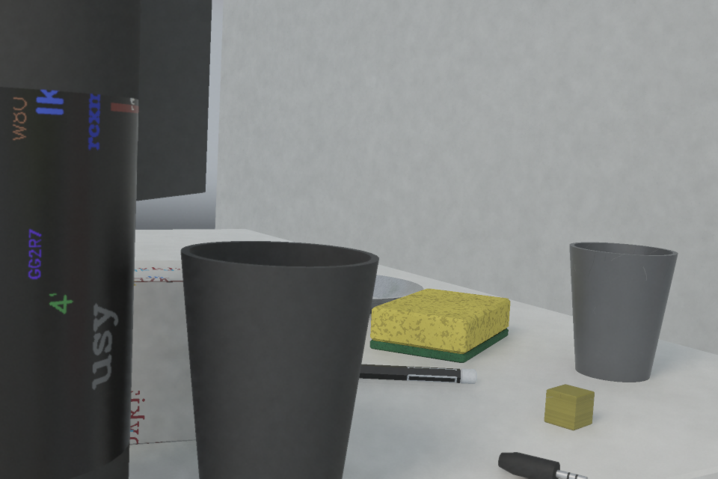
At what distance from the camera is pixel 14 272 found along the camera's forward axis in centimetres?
25.4

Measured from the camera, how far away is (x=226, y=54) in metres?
5.468

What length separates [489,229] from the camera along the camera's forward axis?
3730mm

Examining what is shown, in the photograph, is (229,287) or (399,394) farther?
(399,394)

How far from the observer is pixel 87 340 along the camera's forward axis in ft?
0.891

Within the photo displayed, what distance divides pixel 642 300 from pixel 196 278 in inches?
13.51

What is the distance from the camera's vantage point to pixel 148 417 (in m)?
0.418

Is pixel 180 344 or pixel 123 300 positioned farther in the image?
pixel 180 344

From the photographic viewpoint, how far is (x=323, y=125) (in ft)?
15.311

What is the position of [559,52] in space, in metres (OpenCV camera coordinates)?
(0.758, -0.707, 3.415)

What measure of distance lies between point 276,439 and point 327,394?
24 millimetres

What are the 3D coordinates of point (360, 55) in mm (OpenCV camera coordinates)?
(9, -900, 4399)

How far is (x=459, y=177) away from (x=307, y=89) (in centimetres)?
127.2

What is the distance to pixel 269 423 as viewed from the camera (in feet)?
1.043

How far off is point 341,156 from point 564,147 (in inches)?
56.45

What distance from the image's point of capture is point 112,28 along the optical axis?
0.880 feet

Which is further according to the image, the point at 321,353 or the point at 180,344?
the point at 180,344
